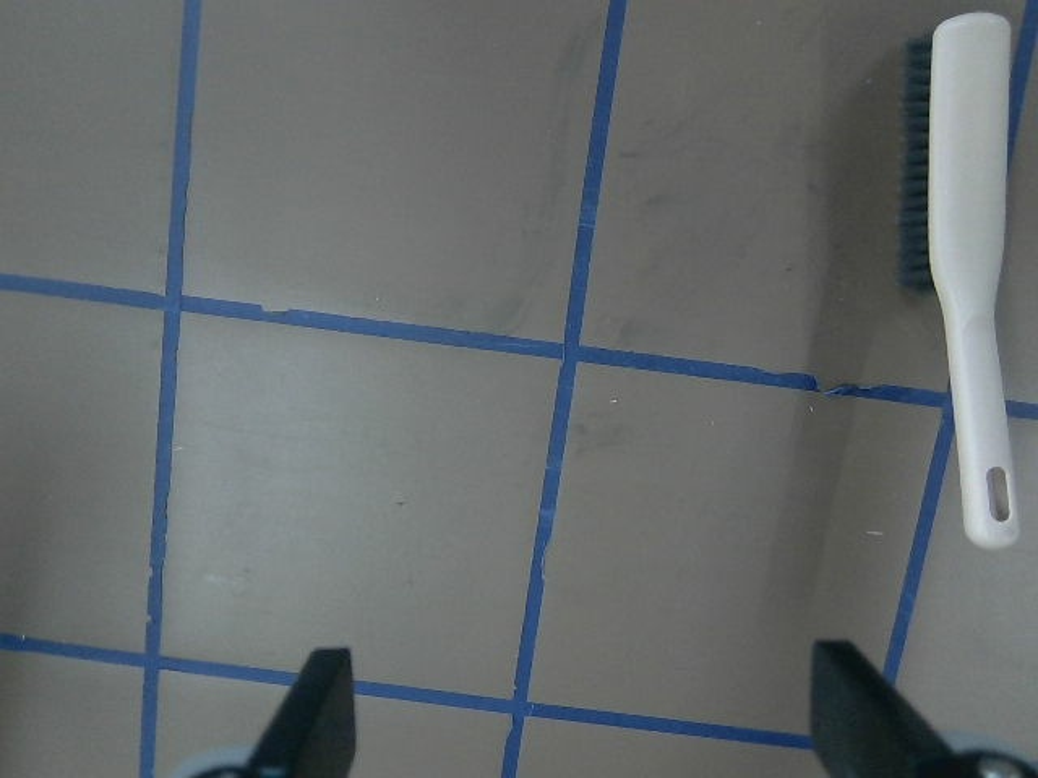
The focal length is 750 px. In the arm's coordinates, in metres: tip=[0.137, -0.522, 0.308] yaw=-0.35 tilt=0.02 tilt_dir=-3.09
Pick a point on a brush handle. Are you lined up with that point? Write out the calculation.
Brush handle: at (970, 41)
Spot straight below the gripper: (552, 432)
Error right in the picture ≈ 0.214 m
Error up in the picture ≈ 0.209 m
Picture right, in the arm's axes = (cos(yaw), sin(yaw)) = (cos(-0.35), sin(-0.35)) = (0.939, -0.343)
Picture up, in the arm's axes = (-sin(yaw), cos(yaw)) = (0.343, 0.939)
Move = error right × picture right + error up × picture up = 0.214 × (0.939, -0.343) + 0.209 × (0.343, 0.939) = (0.273, 0.123) m
Goal = tip + move = (0.137, -0.522) + (0.273, 0.123) = (0.410, -0.399) m
Length of the move = √(0.273² + 0.123²) = 0.299 m
Lined up (within 0.02 m)? 0.299 ≥ 0.02, so no
